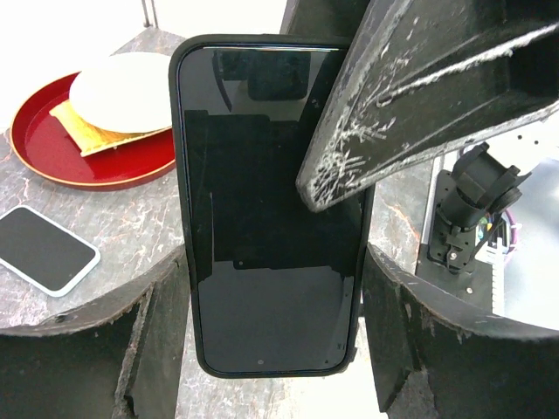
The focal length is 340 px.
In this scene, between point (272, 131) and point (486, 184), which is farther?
point (486, 184)

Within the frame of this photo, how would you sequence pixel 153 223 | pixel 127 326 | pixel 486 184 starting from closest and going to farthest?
pixel 127 326
pixel 486 184
pixel 153 223

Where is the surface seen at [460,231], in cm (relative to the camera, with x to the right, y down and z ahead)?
(27.9, 3.3, 53.9)

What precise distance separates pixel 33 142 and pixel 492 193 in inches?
27.43

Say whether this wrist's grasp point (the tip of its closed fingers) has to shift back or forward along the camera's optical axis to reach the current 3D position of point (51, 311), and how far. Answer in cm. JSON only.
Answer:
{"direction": "forward", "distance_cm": 26.2}

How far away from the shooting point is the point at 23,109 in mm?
566

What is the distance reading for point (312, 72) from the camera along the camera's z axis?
11.4 centimetres

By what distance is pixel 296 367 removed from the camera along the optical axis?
0.16 meters

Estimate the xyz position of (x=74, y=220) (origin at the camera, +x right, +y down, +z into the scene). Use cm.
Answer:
(-30.1, 1.4, 48.6)

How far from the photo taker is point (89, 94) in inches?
22.11

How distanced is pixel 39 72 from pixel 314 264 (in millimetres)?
726

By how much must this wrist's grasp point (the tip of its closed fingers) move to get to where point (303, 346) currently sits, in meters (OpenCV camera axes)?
(0.010, 0.043, 0.007)

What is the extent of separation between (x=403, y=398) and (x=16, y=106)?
0.76 meters

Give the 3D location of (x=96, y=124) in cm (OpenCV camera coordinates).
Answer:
(-28.5, -13.1, 51.5)

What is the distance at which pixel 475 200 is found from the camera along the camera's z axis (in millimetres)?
469

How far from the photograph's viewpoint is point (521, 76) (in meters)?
0.10

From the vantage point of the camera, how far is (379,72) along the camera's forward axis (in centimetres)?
9.2

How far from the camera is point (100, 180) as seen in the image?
0.52 metres

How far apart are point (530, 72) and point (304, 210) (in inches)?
3.25

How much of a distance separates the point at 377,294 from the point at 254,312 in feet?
0.18

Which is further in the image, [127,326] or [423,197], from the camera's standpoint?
[423,197]

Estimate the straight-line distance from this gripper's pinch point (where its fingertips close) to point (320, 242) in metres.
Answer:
0.02

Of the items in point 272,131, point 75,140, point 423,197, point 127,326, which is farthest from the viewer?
point 423,197

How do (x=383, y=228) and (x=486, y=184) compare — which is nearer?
(x=486, y=184)

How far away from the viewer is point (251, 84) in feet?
0.37

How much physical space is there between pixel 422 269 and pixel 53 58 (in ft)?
2.48

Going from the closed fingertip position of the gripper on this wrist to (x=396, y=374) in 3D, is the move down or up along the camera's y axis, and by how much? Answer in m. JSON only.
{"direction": "down", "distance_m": 0.032}
